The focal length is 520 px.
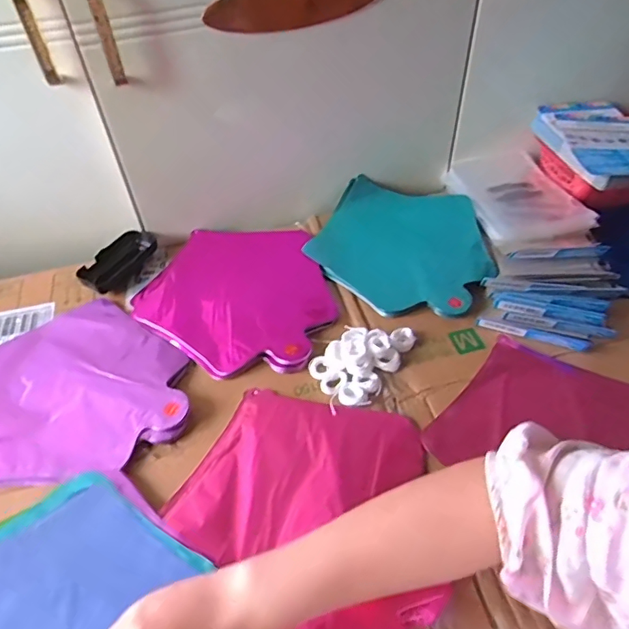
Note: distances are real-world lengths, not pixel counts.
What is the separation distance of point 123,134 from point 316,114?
0.887 feet

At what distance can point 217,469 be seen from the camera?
0.50 m

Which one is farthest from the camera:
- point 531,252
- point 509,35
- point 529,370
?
point 509,35

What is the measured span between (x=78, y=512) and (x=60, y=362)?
7.49 inches

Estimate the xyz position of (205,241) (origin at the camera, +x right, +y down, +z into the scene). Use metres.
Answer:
(-0.152, -0.102, 0.726)

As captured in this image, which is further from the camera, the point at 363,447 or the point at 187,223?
the point at 187,223

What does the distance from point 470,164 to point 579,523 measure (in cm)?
66.3

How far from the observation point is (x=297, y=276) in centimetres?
67.7

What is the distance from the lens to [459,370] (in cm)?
57.9

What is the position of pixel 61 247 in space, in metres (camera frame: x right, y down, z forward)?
(-0.361, -0.096, 0.748)

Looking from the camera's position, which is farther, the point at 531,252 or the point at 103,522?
the point at 531,252

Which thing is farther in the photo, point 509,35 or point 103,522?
point 509,35

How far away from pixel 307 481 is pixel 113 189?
0.46 metres

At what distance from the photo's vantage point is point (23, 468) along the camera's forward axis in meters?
0.51

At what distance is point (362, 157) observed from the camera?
81.2 cm

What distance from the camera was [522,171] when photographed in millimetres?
843

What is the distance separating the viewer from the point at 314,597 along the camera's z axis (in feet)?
1.13

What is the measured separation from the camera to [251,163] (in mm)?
731

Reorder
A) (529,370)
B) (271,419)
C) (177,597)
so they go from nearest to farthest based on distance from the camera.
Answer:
(177,597), (271,419), (529,370)

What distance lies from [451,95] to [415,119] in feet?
0.20

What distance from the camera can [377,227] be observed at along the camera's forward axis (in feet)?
2.40

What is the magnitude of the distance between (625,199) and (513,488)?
2.127ft

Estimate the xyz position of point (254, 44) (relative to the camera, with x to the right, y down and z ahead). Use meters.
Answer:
(-0.070, -0.315, 0.612)
